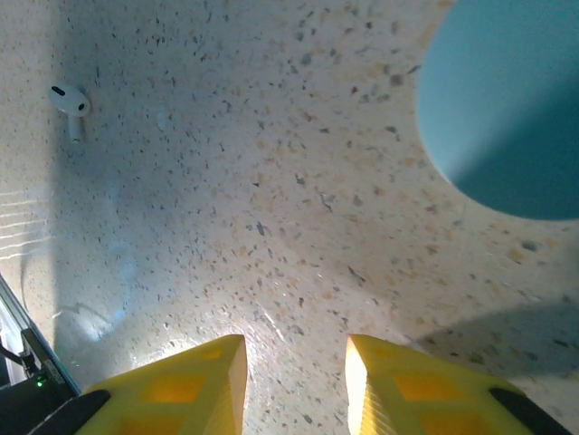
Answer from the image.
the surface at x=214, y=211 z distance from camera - 14.5cm
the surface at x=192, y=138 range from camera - 14.5cm
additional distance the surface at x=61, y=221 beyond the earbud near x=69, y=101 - 8.2cm
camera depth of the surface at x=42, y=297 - 37.0cm
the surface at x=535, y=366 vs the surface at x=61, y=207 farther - the surface at x=61, y=207
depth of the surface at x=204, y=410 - 5.7cm
